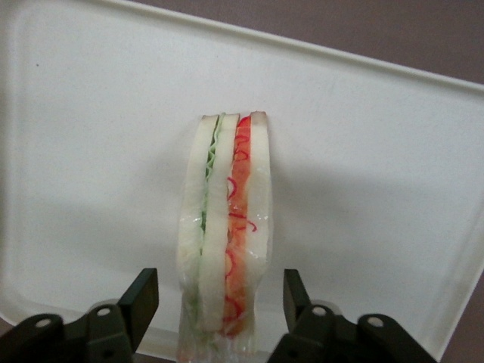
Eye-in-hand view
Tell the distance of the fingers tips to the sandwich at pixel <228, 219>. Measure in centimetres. Distance is 3.6 centimetres.
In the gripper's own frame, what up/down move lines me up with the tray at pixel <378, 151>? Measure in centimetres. It's 6.8 centimetres up in the gripper's frame.
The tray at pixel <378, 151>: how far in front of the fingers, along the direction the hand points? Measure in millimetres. About 60 millimetres.
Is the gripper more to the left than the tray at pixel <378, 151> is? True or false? True
